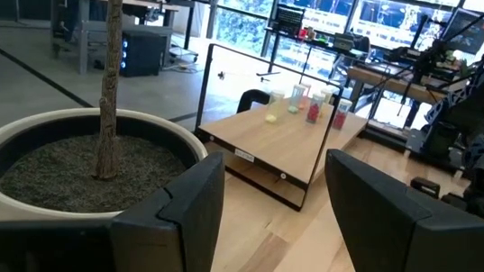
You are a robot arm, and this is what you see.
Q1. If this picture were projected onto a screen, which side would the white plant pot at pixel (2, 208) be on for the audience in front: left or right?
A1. left

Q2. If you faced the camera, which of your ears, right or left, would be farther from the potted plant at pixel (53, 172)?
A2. left

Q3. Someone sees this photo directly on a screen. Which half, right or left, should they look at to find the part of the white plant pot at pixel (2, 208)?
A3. left

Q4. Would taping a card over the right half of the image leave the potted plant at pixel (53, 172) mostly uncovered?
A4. yes

